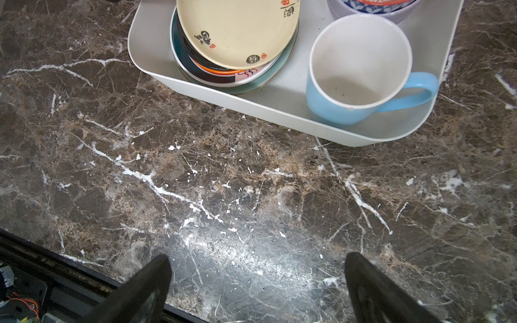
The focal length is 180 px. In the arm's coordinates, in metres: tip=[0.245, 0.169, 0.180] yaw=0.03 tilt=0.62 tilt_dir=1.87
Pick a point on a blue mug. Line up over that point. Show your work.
Blue mug: at (358, 70)
Where the gripper would land: (279, 213)
Offset right in the picture ≈ 0.095 m
Offset up in the picture ≈ 0.154 m
Picture right, in the arm's axes = (cos(yaw), sin(yaw)) = (cos(0.03), sin(0.03)) = (1.000, 0.030)
Picture up, in the arm's axes = (-sin(yaw), cos(yaw)) = (-0.030, 1.000)
Move = offset right * picture right + offset up * picture up = 0.095 * (1.000, 0.030) + 0.154 * (-0.030, 1.000) = (0.090, 0.157) m
Goal = tip + move = (0.245, 0.169) + (0.090, 0.157) = (0.335, 0.326) m
Length of the move = sqrt(0.090^2 + 0.157^2) = 0.181 m
Lined up to begin with (within 0.02 m)? 0.181 >= 0.02, so no
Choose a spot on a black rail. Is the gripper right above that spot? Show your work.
Black rail: at (56, 276)
Where the gripper would land: (279, 213)
Offset right in the picture ≈ -0.387 m
Offset up in the picture ≈ -0.106 m
Picture right, in the arm's axes = (cos(yaw), sin(yaw)) = (cos(0.03), sin(0.03)) = (1.000, 0.030)
Picture up, in the arm's axes = (-sin(yaw), cos(yaw)) = (-0.030, 1.000)
Move = offset right * picture right + offset up * picture up = -0.387 * (1.000, 0.030) + (-0.106) * (-0.030, 1.000) = (-0.384, -0.118) m
Goal = tip + move = (0.245, 0.169) + (-0.384, -0.118) = (-0.139, 0.051) m
Length of the move = sqrt((-0.384)^2 + (-0.118)^2) = 0.402 m
Lined up (within 0.02 m)? 0.402 >= 0.02, so no
